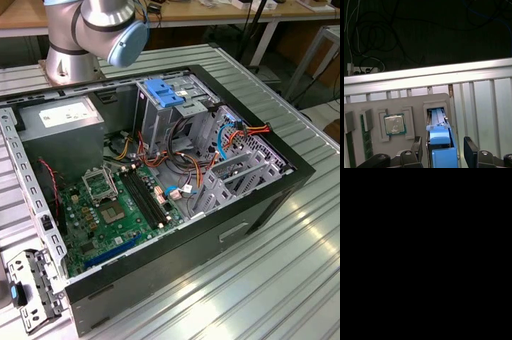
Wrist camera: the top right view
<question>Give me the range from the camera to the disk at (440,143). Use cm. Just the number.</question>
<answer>11.6</answer>
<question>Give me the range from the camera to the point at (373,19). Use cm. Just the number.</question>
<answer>112.7</answer>
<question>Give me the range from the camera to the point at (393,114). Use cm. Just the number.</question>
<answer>26.5</answer>
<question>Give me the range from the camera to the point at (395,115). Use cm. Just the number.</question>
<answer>26.1</answer>
